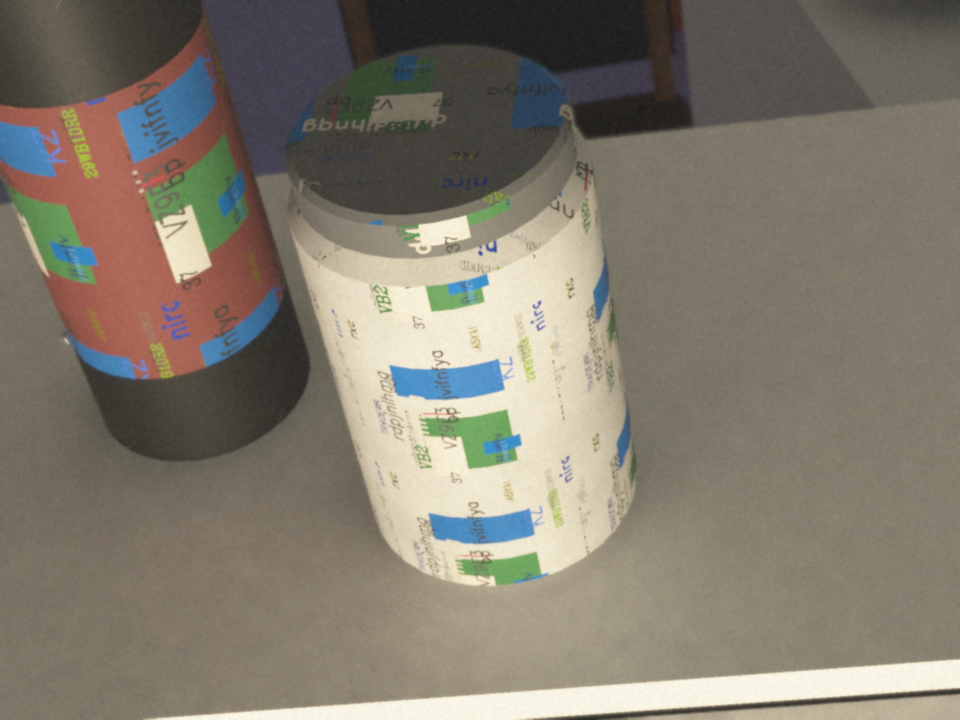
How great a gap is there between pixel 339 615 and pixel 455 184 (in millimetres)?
162

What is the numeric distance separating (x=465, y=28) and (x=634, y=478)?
1.911 metres

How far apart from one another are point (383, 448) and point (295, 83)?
3.029 m

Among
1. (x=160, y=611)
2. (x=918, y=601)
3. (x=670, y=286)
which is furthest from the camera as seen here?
(x=670, y=286)

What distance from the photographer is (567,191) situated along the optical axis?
0.508 m

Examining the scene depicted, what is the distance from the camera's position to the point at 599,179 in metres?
0.724

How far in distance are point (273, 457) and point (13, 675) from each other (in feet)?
0.369

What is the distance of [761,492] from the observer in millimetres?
597

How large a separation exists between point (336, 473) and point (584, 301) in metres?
0.142

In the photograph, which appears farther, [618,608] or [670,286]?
[670,286]

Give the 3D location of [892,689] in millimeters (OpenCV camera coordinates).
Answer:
(120, 96, 551)

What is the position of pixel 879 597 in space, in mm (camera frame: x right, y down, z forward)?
(118, 70, 561)

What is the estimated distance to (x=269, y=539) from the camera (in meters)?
0.616

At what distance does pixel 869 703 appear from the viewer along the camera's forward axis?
0.553 meters

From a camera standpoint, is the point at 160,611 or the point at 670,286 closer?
the point at 160,611

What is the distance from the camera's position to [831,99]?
919 millimetres

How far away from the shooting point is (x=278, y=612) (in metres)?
0.593

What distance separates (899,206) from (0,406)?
13.09 inches

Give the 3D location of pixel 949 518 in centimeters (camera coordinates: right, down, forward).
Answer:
(14.3, 4.8, 57.8)

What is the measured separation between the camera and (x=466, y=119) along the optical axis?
1.678ft

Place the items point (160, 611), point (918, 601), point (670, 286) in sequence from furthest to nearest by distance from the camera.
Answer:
point (670, 286) > point (160, 611) > point (918, 601)

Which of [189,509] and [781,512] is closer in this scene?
[781,512]

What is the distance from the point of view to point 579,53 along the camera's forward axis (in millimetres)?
2485
